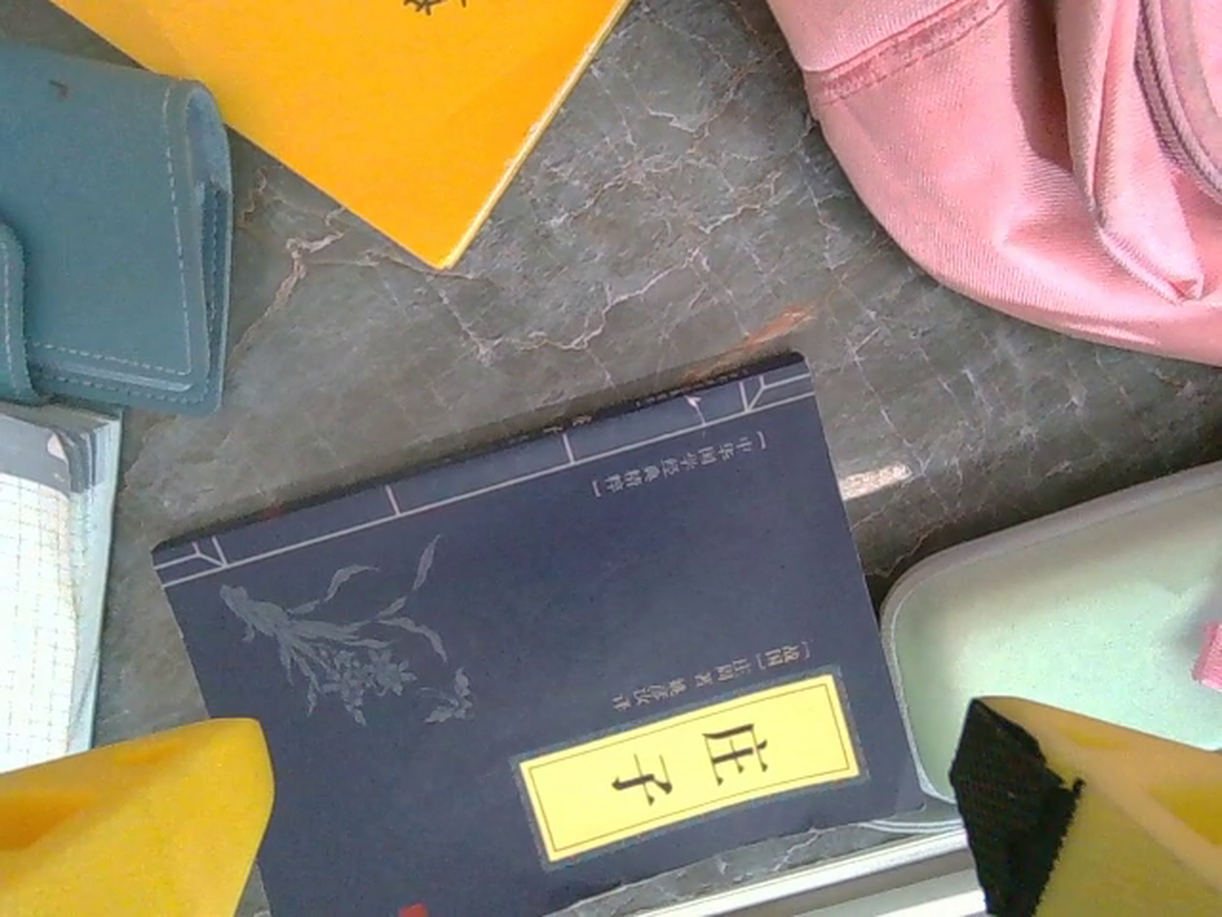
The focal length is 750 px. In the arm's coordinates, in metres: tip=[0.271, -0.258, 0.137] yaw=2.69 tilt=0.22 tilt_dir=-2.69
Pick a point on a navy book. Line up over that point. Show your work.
Navy book: at (535, 650)
Spot straight below the gripper: (557, 476)
Gap right in the image ≈ -0.009 m
Gap up in the image ≈ -0.048 m
Image right, in the arm's axes = (cos(yaw), sin(yaw)) = (cos(2.69), sin(2.69)) = (-0.900, 0.436)
Image up, in the arm's axes = (-sin(yaw), cos(yaw)) = (-0.436, -0.900)
Move = gap right × image right + gap up × image up = -0.009 × (-0.900, 0.436) + (-0.048) × (-0.436, -0.900) = (0.029, 0.039) m
Target = tip + move = (0.271, -0.258) + (0.029, 0.039) = (0.300, -0.219) m
Length of the move = √(0.029² + 0.039²) = 0.049 m
Lined up before moving (within 0.02 m)? 0.049 ≥ 0.02, so no
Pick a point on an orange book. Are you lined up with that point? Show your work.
Orange book: at (363, 96)
Spot straight below the gripper: (557, 476)
Gap right in the image ≈ -0.041 m
Gap up in the image ≈ 0.094 m
Image right, in the arm's axes = (cos(yaw), sin(yaw)) = (cos(2.69), sin(2.69)) = (-0.900, 0.436)
Image up, in the arm's axes = (-sin(yaw), cos(yaw)) = (-0.436, -0.900)
Move = gap right × image right + gap up × image up = -0.041 × (-0.900, 0.436) + 0.094 × (-0.436, -0.900) = (-0.004, -0.102) m
Target = tip + move = (0.271, -0.258) + (-0.004, -0.102) = (0.267, -0.360) m
Length of the move = √((-0.004)² + (-0.102)²) = 0.102 m
Lined up (within 0.02 m)? 0.102 ≥ 0.02, so no
